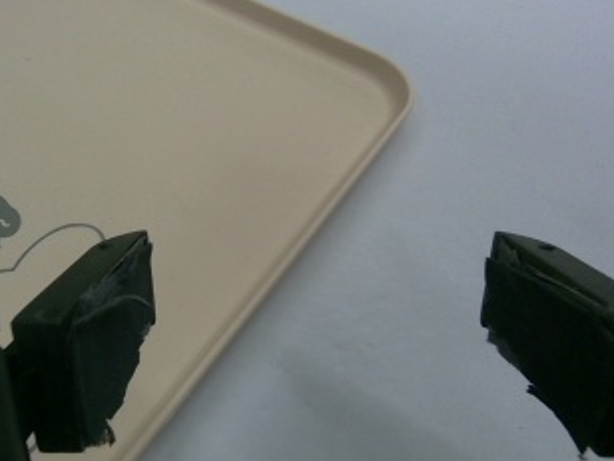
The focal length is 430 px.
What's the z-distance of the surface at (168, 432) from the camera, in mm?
137mm
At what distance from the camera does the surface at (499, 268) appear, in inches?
3.6in
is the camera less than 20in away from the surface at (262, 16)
Yes
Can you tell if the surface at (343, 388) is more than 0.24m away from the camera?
No
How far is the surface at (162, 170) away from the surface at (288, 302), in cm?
8.3cm
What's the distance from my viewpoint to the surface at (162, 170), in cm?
19.1cm
